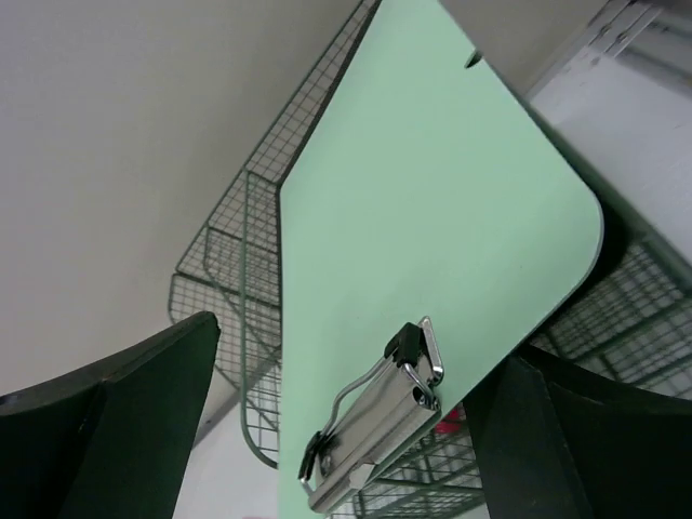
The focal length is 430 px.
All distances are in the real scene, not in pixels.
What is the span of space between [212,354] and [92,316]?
0.624 meters

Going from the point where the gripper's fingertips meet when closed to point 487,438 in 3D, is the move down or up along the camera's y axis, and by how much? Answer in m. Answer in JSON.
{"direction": "down", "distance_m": 0.027}

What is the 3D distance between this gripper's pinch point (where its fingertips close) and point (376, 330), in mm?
34

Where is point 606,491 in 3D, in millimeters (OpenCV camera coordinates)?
(38, 34, 63)

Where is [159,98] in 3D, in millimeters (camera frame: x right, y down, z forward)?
(-207, -179, 464)

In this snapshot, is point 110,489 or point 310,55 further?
point 310,55

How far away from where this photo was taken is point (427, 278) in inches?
6.02

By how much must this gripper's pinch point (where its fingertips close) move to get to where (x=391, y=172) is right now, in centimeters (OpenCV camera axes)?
(2.7, -6.3, 6.0)

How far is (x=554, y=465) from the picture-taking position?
0.248 ft

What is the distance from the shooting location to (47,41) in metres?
0.414

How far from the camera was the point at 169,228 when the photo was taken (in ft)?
1.890

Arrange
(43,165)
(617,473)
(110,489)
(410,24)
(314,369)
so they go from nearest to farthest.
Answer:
1. (617,473)
2. (110,489)
3. (314,369)
4. (410,24)
5. (43,165)

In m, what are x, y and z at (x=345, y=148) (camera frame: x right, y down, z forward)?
(-0.002, -0.077, 0.289)

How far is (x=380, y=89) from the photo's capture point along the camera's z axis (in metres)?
0.263

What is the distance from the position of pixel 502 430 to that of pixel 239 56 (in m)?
0.459

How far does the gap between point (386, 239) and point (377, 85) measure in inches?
5.01

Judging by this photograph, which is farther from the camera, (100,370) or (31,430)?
(100,370)

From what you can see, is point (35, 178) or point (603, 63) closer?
point (603, 63)

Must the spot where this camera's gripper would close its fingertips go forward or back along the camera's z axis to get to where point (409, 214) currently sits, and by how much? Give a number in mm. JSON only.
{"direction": "forward", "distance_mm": 31}

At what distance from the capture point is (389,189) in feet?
0.673

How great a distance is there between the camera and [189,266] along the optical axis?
2.035 ft

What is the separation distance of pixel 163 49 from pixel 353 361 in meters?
0.405

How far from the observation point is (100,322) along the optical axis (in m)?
0.669

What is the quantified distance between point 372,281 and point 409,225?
0.032m

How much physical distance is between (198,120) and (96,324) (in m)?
0.391

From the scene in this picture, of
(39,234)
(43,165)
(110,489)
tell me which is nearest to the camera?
(110,489)

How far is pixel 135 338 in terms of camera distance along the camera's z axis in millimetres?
708
